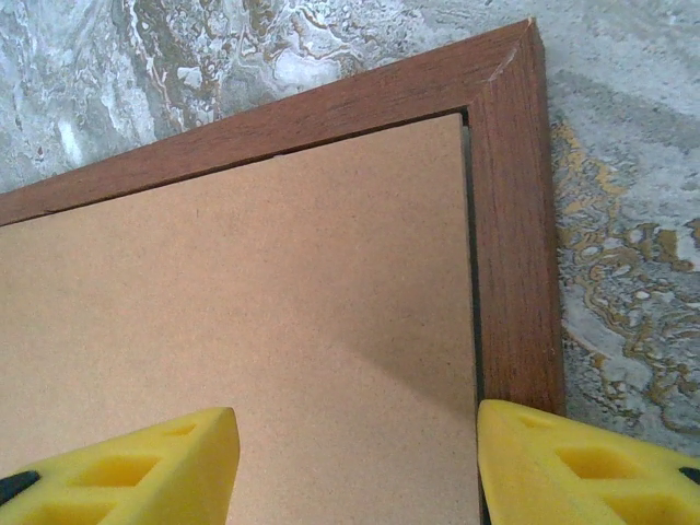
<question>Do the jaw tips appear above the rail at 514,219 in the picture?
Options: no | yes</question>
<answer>no</answer>
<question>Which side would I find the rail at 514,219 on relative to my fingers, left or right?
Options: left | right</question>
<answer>right</answer>
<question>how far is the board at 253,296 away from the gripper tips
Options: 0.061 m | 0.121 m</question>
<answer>0.061 m</answer>
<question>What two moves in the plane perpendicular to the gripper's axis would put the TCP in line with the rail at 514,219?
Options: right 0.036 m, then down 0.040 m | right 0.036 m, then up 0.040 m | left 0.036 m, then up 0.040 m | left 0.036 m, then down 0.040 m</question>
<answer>right 0.036 m, then up 0.040 m</answer>
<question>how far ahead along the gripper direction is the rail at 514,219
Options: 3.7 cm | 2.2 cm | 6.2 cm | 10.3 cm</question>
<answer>2.2 cm</answer>
